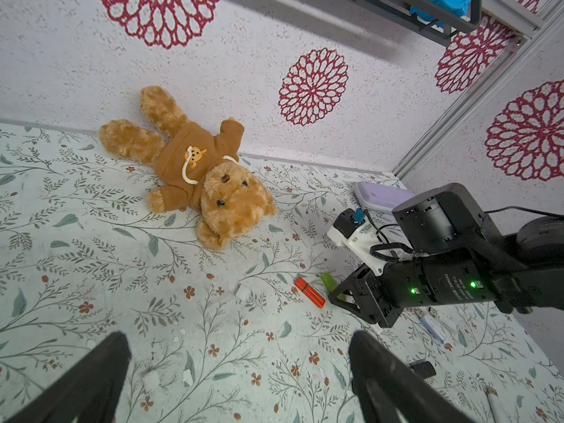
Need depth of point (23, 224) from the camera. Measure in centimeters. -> Somewhere near 28.3 cm.
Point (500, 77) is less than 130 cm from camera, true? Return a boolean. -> True
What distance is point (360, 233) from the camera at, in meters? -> 0.370 m or so.
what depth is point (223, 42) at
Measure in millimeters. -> 439 mm, roughly.
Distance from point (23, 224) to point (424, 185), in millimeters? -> ~1032 mm
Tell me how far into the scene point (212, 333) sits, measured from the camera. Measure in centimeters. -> About 31.1 cm.
